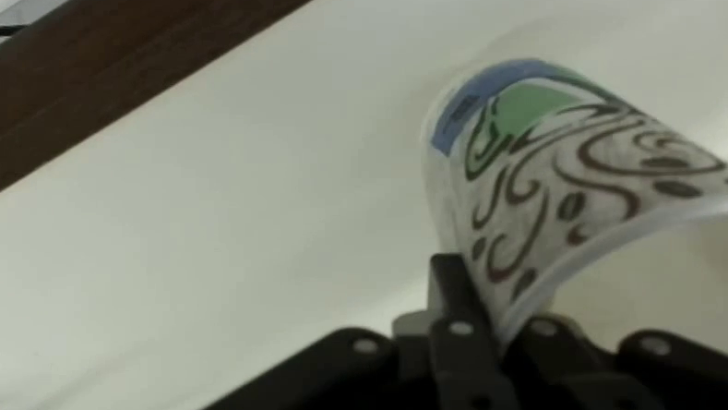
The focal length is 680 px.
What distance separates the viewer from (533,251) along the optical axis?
13.6cm

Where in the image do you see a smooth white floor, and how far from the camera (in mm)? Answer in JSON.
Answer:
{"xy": [158, 248], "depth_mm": 257}

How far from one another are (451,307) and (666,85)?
24.8 centimetres

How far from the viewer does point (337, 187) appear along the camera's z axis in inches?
10.99

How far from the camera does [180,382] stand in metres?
0.363

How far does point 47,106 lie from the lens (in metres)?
0.207

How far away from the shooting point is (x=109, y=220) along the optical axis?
230 millimetres

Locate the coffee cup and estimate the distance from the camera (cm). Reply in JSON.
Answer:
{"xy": [571, 165], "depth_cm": 14.9}

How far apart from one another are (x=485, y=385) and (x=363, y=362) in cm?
2.2

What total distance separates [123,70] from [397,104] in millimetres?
98

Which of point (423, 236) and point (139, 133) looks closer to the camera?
point (139, 133)

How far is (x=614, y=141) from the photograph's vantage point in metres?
0.153

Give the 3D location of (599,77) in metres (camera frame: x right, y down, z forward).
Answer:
(0.102, -0.055, 0.302)

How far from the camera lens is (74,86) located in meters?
0.207

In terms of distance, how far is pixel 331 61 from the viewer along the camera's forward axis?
0.719 feet

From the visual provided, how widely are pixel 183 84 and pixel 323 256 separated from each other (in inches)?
5.48

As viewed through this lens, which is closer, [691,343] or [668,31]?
[691,343]

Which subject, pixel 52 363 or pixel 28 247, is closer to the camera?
pixel 28 247

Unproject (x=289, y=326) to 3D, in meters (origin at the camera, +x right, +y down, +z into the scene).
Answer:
(-0.041, 0.067, 0.368)
